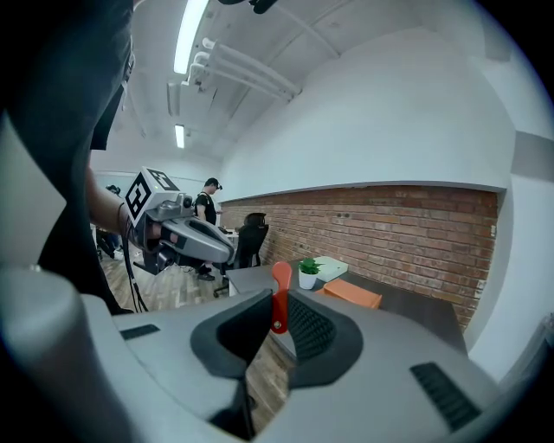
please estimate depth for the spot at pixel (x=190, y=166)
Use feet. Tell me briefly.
Maybe 12.9 feet.

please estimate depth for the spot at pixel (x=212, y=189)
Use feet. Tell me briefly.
Maybe 7.3 feet.

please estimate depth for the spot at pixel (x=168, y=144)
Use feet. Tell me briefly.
Maybe 10.5 feet.

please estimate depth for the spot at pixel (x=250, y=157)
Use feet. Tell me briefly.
Maybe 7.9 feet.

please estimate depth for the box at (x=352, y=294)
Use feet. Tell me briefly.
Maybe 1.7 feet.

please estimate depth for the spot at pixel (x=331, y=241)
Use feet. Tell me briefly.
Maybe 3.7 feet.

